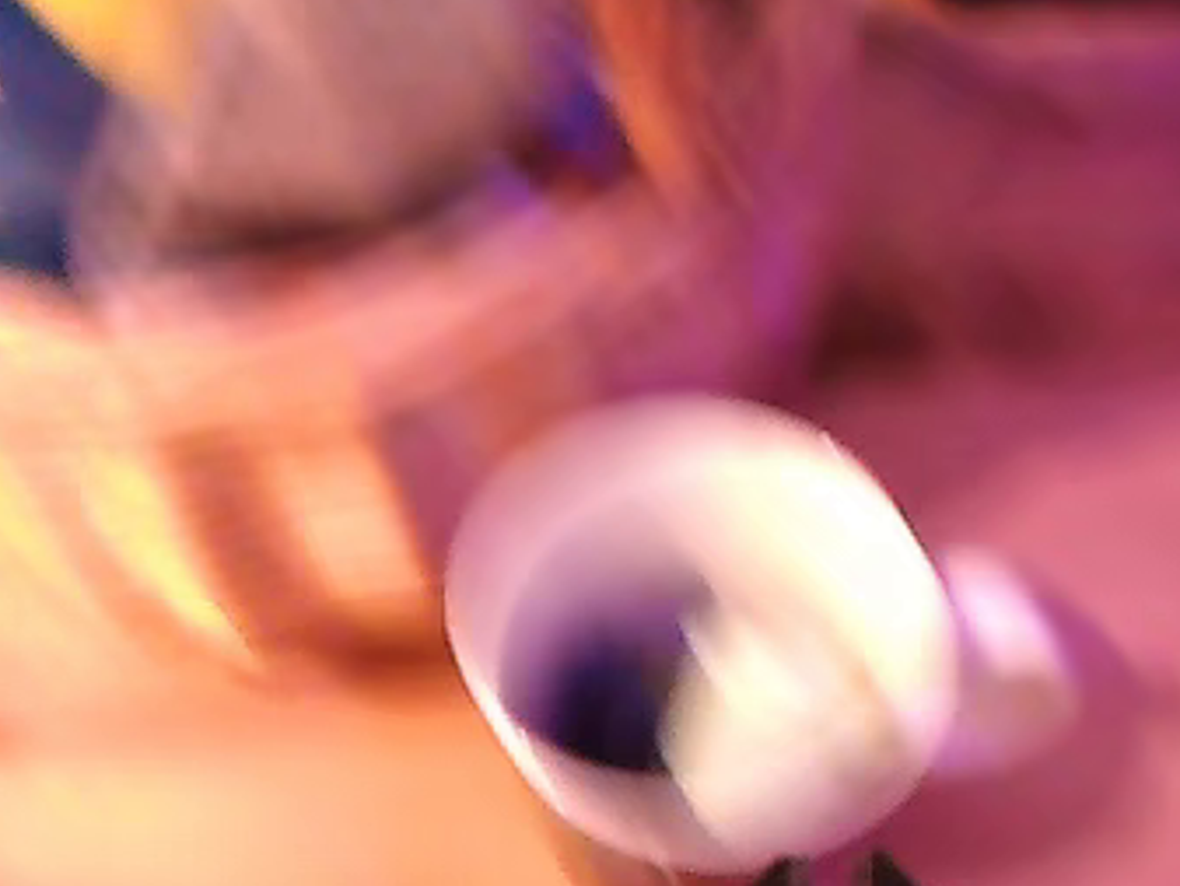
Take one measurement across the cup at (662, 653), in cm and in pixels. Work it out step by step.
True size: about 8.1 cm
Opposite edges: (495, 734), (911, 534)
Size in the image = sqrt((911 - 495)^2 + (734 - 534)^2) = 462 px
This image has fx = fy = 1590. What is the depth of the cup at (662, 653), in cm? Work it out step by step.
Distance = focal length * true size / size in the image = 1590 * 8.1 / 462 = 27.9 cm
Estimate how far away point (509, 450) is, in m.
0.294
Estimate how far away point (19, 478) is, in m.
0.274
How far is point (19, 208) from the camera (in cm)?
24.6
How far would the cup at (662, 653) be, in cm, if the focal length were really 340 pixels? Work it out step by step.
Distance = focal length * true size / size in the image = 340 * 8.1 / 462 = 6.0 cm
